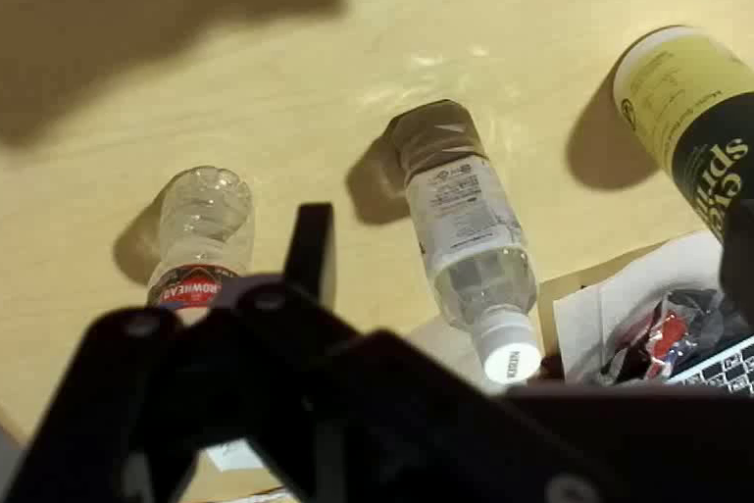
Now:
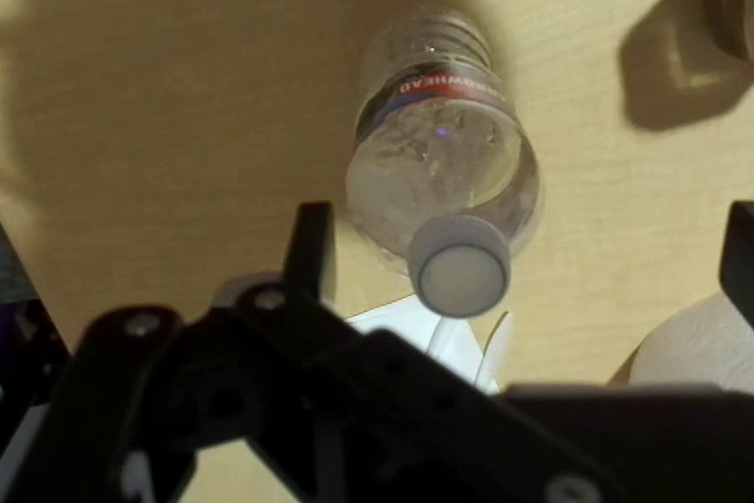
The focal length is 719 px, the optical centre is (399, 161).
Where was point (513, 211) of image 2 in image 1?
hidden
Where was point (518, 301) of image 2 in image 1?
hidden
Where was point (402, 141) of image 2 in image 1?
hidden
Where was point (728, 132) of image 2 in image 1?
hidden
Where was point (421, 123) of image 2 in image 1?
hidden
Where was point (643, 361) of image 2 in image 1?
hidden
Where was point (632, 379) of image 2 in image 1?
hidden
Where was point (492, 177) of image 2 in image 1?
hidden
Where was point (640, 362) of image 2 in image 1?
hidden
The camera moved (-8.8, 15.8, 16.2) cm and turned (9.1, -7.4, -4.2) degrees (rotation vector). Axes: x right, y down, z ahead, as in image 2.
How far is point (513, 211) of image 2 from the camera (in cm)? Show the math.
In image 1: hidden, so can't triangulate
Estimated depth ≈ 22.9 cm
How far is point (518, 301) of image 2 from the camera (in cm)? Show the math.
In image 1: hidden, so can't triangulate
Estimated depth ≈ 43.5 cm
